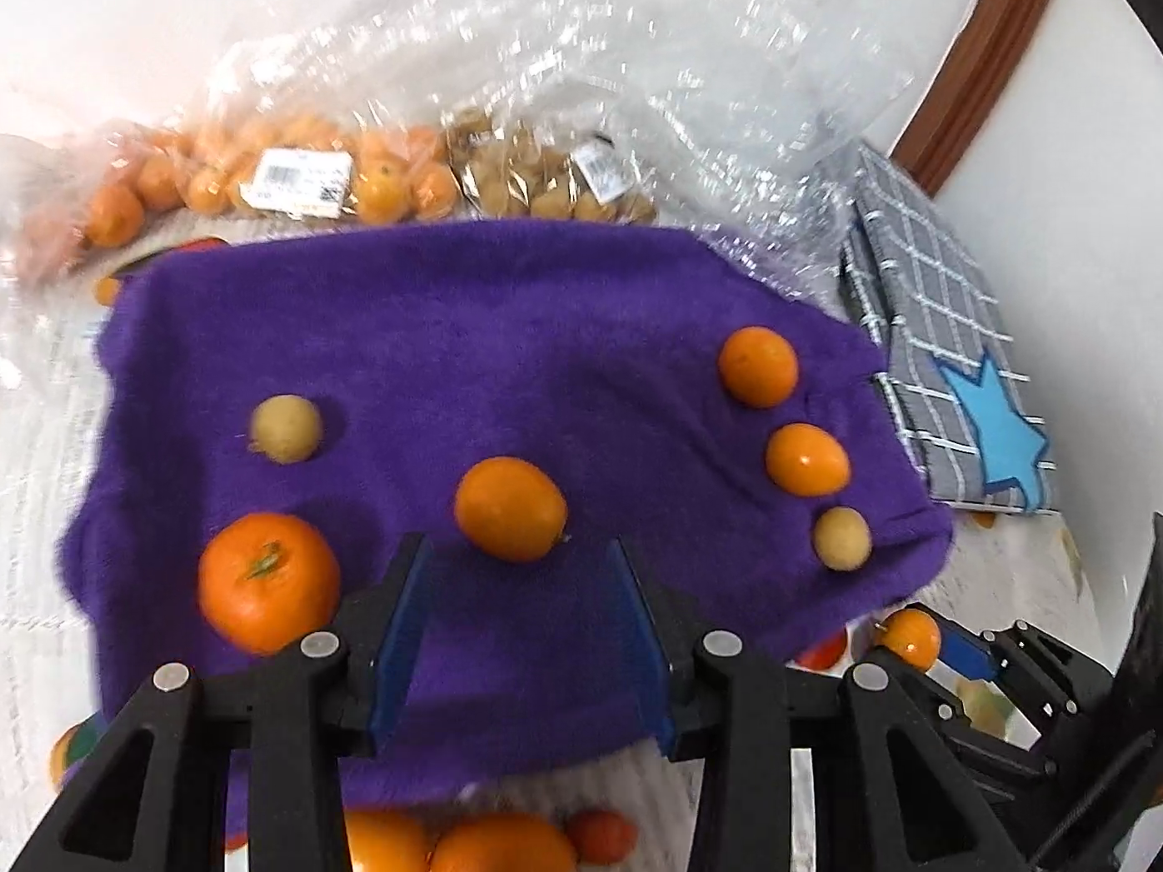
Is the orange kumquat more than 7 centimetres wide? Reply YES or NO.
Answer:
NO.
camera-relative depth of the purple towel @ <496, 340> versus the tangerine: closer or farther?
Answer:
Farther.
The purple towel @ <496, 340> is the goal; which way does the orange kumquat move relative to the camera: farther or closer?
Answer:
Farther.
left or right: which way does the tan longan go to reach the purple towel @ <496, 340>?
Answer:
Right.
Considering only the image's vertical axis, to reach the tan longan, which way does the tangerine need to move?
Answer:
Up.
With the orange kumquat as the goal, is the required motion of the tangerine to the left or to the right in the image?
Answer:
Right.
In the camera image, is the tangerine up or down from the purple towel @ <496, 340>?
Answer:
Down.
